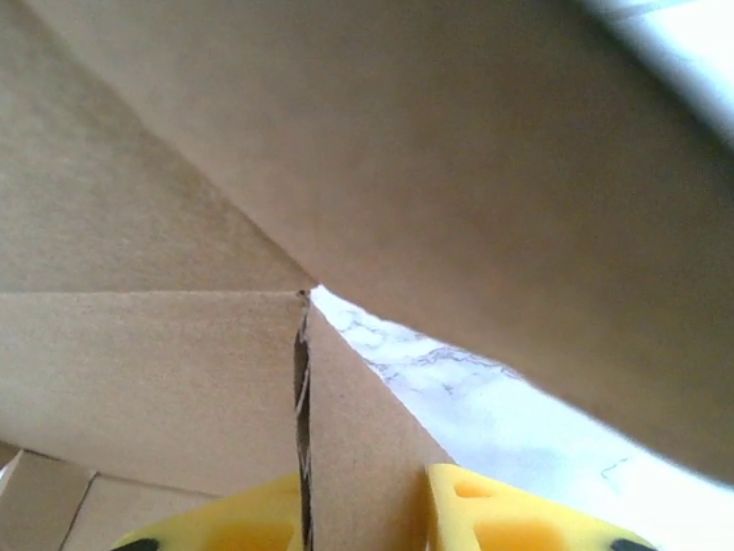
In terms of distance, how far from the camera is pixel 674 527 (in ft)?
0.65

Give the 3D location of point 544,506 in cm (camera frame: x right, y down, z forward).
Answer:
(2.5, 3.2, 7.1)

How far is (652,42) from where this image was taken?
0.34m

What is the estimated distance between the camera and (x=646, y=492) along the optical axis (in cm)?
20.8

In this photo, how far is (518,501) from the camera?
0.07 meters

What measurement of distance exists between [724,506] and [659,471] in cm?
2.5

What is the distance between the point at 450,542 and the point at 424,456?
2.9 cm

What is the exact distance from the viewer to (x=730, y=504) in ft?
0.64

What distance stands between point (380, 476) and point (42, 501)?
0.957ft

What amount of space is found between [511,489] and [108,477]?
11.43 inches

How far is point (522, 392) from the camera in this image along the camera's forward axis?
251 mm

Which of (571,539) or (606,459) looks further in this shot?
(606,459)

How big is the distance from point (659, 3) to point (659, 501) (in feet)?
1.07

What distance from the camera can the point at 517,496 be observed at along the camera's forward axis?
0.07 m

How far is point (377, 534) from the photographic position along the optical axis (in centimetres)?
7.4

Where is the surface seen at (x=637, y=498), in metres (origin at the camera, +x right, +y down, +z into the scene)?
(0.112, 0.093, 0.208)

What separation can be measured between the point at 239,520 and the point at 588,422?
203 mm

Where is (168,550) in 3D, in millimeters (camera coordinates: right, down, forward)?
(-24, 33, 62)

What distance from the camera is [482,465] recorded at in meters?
0.24
